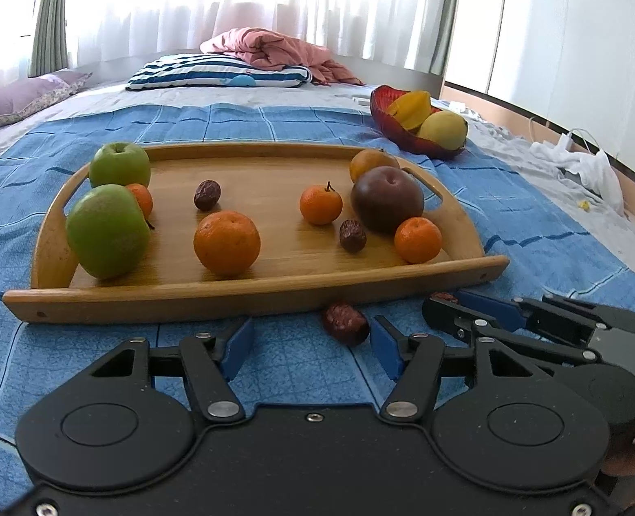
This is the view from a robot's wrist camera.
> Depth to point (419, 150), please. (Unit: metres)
0.505
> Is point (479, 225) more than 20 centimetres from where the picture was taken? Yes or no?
Yes.
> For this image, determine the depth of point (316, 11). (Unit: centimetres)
124.5
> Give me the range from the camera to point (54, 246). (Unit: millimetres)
157
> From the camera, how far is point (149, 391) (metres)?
0.061
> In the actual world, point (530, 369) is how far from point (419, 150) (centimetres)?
50.6
